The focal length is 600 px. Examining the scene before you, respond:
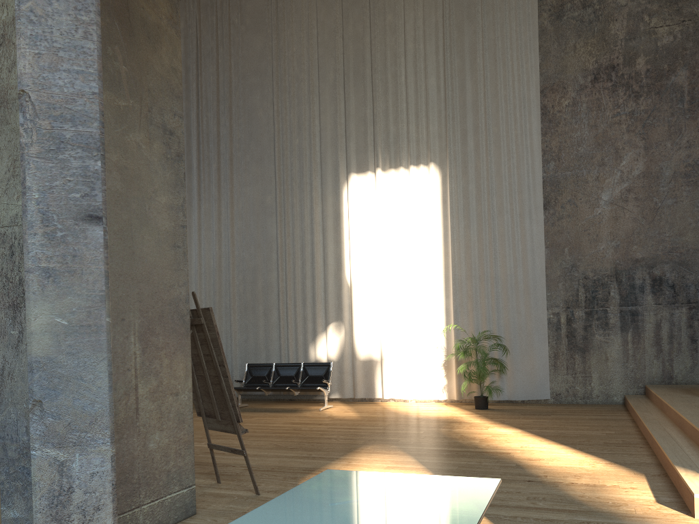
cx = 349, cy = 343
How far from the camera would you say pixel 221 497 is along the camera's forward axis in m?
4.87

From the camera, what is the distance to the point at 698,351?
9.71 m

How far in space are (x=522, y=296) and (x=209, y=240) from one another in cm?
659

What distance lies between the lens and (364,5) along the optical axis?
11.4m

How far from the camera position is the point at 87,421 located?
2561 mm

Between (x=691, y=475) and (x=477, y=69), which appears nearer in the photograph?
(x=691, y=475)

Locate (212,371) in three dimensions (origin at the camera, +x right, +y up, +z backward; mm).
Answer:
(-1113, -231, -4877)

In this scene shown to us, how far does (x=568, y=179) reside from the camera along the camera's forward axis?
10361 millimetres

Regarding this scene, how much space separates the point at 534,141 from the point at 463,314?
3218 mm

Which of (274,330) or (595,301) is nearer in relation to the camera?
(595,301)

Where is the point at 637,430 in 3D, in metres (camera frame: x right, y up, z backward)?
(3.61, -1.09, -7.51)

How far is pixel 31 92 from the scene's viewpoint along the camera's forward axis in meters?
2.48

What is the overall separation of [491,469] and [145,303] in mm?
3448

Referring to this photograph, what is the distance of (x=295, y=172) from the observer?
1203 cm

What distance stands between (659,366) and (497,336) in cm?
275

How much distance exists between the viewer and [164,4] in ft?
13.8

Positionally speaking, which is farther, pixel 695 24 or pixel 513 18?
pixel 513 18

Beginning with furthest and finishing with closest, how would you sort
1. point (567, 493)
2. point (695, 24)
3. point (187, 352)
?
1. point (695, 24)
2. point (567, 493)
3. point (187, 352)

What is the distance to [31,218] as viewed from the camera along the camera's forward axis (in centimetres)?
248

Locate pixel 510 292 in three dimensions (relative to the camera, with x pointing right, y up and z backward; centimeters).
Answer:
(283, 89, -1057)

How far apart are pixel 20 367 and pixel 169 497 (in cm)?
130

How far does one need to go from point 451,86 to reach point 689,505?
8.91 meters

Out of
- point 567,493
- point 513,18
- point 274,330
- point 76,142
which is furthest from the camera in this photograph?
point 274,330
